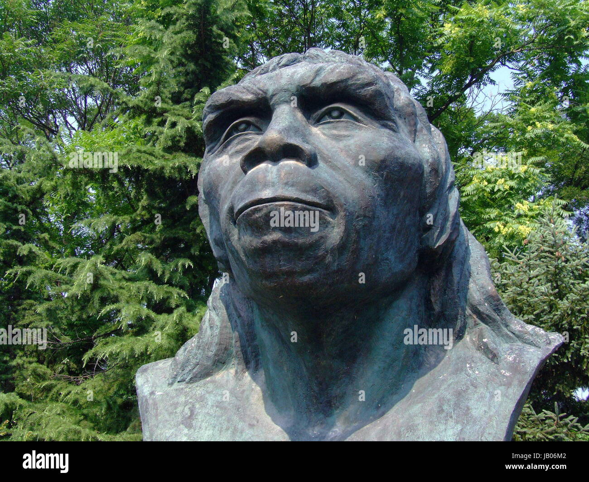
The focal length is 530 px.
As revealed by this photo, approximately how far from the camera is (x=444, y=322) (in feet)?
8.32

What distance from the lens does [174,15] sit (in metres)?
7.58

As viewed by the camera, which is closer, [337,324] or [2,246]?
[337,324]

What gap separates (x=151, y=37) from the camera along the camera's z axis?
305 inches

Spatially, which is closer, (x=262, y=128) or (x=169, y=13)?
(x=262, y=128)

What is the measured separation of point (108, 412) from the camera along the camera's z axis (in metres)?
6.73

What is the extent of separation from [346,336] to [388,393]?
12.3 inches

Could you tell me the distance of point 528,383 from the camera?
2184mm

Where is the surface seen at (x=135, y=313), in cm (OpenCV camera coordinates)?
(-186, 85, 621)

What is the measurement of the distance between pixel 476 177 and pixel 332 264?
18.4 feet

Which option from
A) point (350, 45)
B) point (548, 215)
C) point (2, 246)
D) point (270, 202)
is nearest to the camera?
point (270, 202)

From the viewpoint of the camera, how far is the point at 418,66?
8688mm

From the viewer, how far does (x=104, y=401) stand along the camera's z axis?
6672mm

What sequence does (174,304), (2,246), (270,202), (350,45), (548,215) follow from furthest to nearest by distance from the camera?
(350,45) > (2,246) > (174,304) > (548,215) > (270,202)

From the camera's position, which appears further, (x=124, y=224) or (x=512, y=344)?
(x=124, y=224)

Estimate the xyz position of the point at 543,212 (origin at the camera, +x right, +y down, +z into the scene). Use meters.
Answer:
(2.66, -0.30, 5.69)

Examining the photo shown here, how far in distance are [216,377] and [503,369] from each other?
137 cm

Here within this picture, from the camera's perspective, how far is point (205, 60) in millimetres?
7527

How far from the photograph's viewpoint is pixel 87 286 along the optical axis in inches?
253

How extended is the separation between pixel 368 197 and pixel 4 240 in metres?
7.26

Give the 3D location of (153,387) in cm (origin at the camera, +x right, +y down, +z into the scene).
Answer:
(-71, 74, 270)

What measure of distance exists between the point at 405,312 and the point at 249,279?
2.43ft

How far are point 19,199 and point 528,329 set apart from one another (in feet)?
26.1
